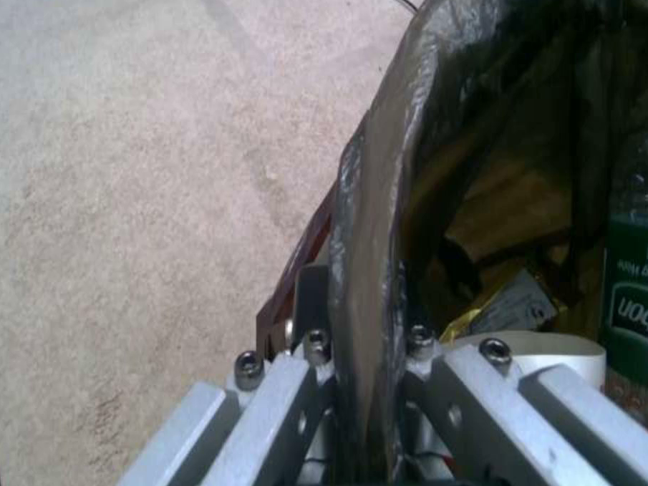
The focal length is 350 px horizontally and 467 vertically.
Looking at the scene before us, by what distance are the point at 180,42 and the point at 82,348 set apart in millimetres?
557

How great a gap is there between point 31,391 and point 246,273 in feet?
0.80

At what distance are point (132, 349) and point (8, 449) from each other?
0.403 ft

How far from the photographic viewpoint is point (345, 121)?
619mm

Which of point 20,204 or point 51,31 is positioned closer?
point 20,204

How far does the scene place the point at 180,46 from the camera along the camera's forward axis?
2.467 feet

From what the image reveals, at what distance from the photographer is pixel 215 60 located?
72.1 cm

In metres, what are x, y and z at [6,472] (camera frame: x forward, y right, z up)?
(0.324, -0.298, -0.162)

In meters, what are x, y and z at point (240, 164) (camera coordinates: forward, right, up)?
(0.559, -0.132, 0.094)

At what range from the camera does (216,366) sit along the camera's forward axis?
386 millimetres

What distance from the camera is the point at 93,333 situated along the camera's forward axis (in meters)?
0.40

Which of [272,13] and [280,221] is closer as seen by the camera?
[280,221]

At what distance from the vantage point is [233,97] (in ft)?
2.15

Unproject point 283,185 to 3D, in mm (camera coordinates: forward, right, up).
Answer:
(535, -62, 65)

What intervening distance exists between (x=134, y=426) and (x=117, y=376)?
0.05 m

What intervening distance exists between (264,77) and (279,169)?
21.3cm

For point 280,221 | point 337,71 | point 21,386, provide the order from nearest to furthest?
point 21,386
point 280,221
point 337,71

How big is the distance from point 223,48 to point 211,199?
1.163 feet

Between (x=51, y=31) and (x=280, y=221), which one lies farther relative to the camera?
(x=51, y=31)

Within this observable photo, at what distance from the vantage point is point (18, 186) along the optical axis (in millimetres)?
524

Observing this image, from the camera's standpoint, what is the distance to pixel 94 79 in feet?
2.23

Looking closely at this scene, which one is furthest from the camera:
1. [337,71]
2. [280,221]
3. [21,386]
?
[337,71]

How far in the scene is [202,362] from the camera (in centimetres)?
38.8
